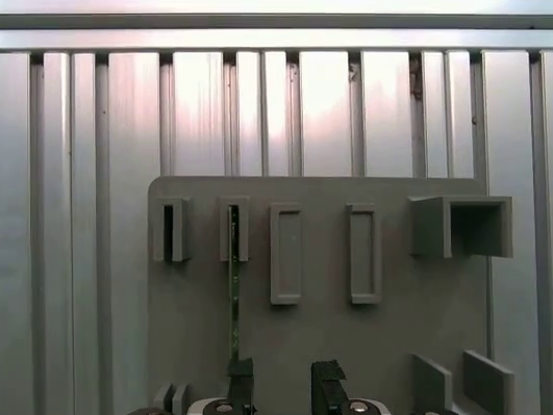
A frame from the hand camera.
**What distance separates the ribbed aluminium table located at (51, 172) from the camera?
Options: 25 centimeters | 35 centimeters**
25 centimeters

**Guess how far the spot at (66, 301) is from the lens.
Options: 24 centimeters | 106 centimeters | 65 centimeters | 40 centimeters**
24 centimeters

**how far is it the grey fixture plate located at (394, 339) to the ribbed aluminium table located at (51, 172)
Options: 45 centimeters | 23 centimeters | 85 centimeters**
23 centimeters

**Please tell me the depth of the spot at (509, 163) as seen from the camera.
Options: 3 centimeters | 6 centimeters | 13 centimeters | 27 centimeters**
27 centimeters

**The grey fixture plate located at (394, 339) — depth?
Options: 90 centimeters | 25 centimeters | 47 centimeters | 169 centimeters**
25 centimeters

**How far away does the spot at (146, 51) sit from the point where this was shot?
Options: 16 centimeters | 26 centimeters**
26 centimeters

